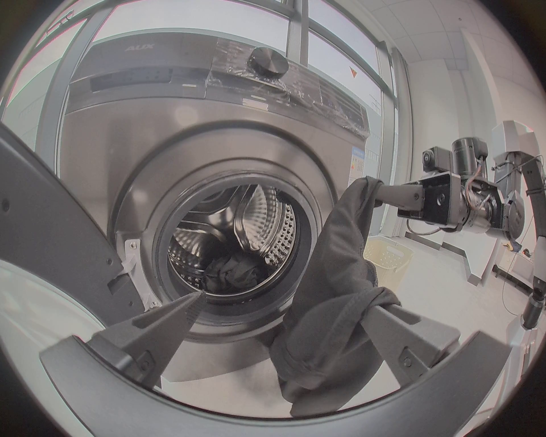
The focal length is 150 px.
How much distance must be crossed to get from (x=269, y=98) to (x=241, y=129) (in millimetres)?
63

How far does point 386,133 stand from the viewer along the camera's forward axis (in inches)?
55.34

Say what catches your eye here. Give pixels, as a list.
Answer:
- garment [336,318]

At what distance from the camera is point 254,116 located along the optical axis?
18.0 cm

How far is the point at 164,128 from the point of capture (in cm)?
13.5

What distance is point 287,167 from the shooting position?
0.240 m

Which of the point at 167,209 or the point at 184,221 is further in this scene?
the point at 184,221

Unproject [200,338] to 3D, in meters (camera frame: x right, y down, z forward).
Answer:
(-0.161, 0.269, 0.252)

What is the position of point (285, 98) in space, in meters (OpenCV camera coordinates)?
(0.019, -0.181, 0.186)

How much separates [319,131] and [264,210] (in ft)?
1.237

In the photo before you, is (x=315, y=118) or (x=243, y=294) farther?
(x=243, y=294)

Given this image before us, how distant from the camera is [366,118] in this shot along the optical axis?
0.289 meters

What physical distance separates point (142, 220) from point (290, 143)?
0.249 m

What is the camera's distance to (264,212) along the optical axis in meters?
0.572

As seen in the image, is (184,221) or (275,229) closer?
(184,221)

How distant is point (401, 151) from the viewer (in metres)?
1.431

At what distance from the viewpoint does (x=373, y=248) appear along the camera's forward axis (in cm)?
77.3

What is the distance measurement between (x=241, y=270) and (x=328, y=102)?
456mm
